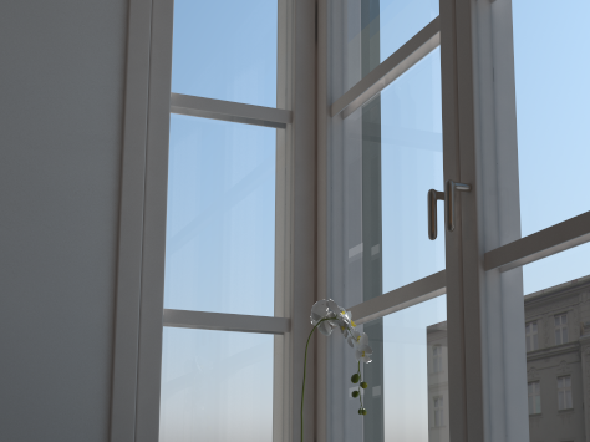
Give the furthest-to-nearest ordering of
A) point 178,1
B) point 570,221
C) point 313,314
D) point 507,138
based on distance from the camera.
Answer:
point 507,138 → point 178,1 → point 313,314 → point 570,221

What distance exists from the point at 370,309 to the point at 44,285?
724 millimetres

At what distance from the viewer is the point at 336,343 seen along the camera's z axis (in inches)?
790

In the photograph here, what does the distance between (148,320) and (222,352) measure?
92.0ft

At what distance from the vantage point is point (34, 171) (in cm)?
249

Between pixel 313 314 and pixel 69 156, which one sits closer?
pixel 313 314

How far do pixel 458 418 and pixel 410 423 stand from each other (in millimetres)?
26039

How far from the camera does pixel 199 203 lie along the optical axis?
100 ft

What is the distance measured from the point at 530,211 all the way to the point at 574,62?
3.72m

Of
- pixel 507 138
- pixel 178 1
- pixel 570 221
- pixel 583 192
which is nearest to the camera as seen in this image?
pixel 570 221

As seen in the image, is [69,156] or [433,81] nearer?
[69,156]

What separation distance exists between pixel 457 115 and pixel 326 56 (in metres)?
0.73

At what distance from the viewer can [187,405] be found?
29751 mm

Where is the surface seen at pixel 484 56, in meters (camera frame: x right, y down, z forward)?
(3.30, -2.85, 19.23)

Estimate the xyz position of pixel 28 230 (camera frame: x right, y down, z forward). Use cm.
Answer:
(-60, 2, 246)

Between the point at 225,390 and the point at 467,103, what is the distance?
28568 millimetres

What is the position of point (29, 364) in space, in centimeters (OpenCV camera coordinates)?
(-58, 31, 238)

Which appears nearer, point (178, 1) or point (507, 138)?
point (178, 1)

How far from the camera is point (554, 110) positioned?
26964 millimetres

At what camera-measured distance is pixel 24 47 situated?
2557 mm

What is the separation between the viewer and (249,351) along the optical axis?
30.5 m

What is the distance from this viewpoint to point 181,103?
2.68 m

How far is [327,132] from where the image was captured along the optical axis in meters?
2.73
